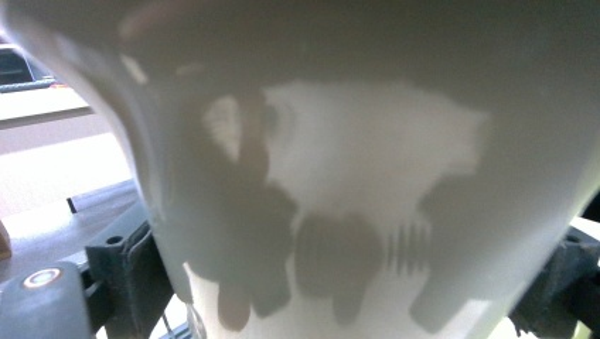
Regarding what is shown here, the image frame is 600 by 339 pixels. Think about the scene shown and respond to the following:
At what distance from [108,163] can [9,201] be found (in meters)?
0.35

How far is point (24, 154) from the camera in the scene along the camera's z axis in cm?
112.1

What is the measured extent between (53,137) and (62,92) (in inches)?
6.93

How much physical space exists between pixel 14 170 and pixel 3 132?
145 mm

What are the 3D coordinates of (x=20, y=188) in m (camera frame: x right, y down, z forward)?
(-1.052, 0.071, 1.147)

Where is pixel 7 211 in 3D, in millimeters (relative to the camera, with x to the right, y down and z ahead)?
(-1096, 156, 1145)

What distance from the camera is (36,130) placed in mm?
1118

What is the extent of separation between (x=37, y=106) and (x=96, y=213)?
880mm

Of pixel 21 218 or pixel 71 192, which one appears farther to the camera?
pixel 21 218

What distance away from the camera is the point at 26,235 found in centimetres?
161.4

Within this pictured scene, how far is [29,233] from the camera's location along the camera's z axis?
1.62 m

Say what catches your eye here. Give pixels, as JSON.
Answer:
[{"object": "jug wall", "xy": [368, 163]}]

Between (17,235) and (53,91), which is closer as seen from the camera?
(53,91)

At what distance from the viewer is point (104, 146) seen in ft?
4.20

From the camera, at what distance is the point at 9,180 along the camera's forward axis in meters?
1.12

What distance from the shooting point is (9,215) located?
1.15 meters

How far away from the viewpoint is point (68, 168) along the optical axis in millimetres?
1226
